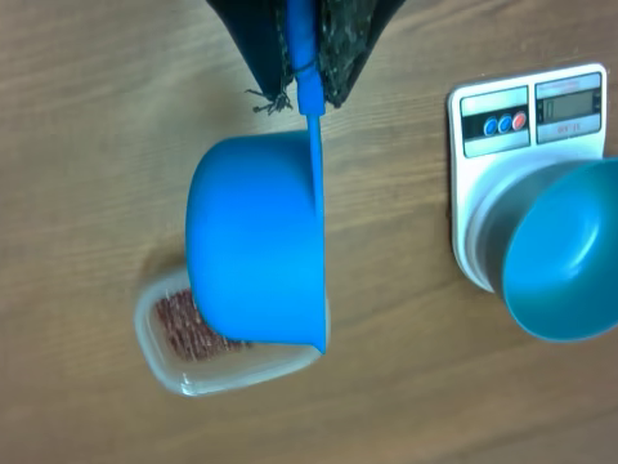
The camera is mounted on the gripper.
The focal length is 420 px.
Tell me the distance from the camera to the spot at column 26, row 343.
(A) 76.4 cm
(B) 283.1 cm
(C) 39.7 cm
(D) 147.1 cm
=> C
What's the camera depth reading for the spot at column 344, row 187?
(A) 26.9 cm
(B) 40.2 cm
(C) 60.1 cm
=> B
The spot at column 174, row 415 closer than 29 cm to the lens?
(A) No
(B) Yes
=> A
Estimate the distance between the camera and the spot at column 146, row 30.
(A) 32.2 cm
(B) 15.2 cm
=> A
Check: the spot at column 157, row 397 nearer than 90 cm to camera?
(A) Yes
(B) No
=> A
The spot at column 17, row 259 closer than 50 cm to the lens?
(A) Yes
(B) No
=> A
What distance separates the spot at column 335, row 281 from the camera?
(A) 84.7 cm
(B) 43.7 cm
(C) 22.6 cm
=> B
